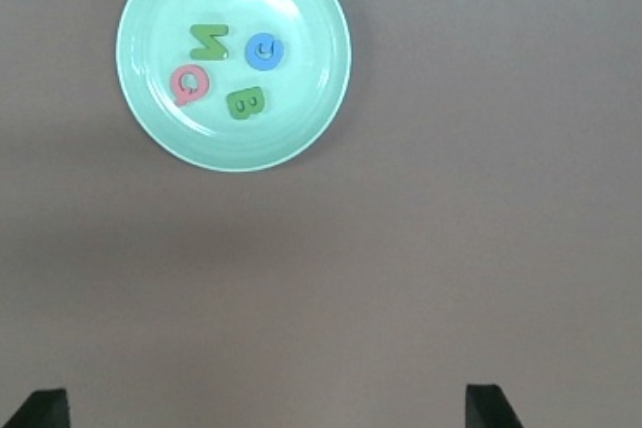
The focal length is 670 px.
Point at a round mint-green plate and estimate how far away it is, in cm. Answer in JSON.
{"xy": [232, 45], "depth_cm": 58.5}
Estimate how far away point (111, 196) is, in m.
0.613
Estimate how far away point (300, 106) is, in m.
0.591
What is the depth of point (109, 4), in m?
0.582
